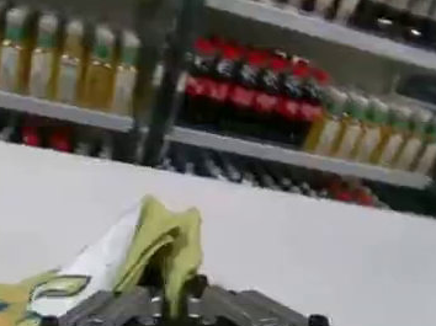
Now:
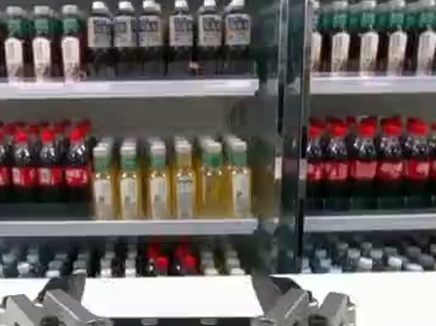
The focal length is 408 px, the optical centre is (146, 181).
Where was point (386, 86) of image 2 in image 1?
[281, 20]
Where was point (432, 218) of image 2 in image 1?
[288, 153]
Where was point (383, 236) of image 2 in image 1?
[245, 161]
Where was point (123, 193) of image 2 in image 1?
[3, 62]
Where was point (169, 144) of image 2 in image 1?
[61, 22]
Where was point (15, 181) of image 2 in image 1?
out of view
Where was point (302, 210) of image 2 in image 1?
[172, 119]
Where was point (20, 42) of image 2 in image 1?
out of view
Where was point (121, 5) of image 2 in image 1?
out of view
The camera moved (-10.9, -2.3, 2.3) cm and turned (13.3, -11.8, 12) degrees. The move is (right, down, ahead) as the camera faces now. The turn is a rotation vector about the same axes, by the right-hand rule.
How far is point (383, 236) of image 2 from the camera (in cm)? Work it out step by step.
In image 1: (245, 161)
Lens distortion: small
Without the rotation = (245, 161) rotated by (-13.3, 11.8, -12) degrees = (345, 227)
Shift in x = 345 - 383 = -38 px
Pixels from centre = 345 - 146 = 199 px
Depth = (focal length · move right - pixels from centre · move ahead) / shift = (408 · (-10.9) - 199 · 2.3) / (-38) = (-4447.2 - 457.7) / (-38) = -4904.9 / (-38) = 129.1 cm
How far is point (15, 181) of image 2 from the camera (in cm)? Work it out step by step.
In image 1: out of view, so can't triangulate
Estimated depth ≈ 106.5 cm
